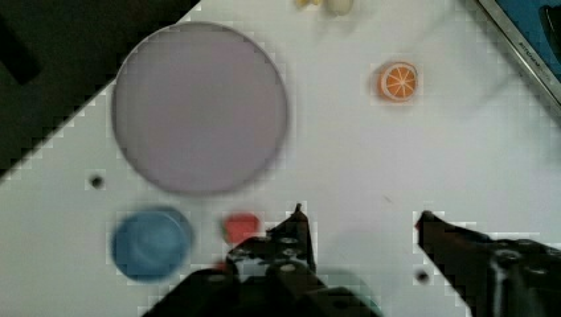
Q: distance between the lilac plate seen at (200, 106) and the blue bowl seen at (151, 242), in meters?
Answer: ~0.204 m
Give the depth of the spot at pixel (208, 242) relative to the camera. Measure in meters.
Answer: ~0.586 m
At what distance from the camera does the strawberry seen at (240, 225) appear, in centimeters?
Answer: ~58.3 cm
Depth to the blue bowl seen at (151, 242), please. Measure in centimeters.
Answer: ~57.8 cm
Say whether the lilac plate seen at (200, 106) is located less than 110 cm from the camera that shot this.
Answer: yes
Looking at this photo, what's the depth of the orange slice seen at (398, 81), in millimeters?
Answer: ~594 mm
